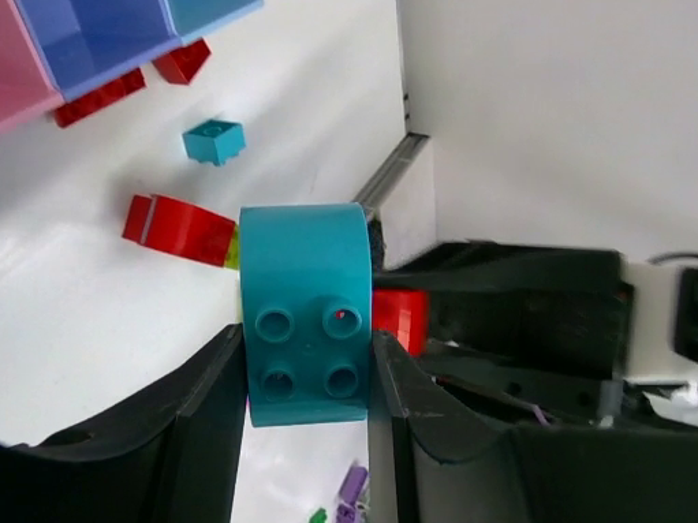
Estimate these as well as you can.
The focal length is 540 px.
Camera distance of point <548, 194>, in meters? 0.788
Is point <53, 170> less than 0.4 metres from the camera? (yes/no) yes
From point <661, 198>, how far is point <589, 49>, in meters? 0.219
